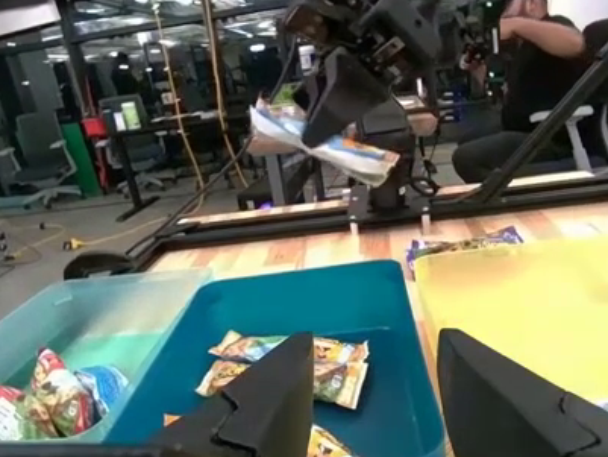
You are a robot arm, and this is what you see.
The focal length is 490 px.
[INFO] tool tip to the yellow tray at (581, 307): 40.8 cm.
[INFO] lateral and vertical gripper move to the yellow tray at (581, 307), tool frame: Right by 21.8 cm and down by 13.3 cm.
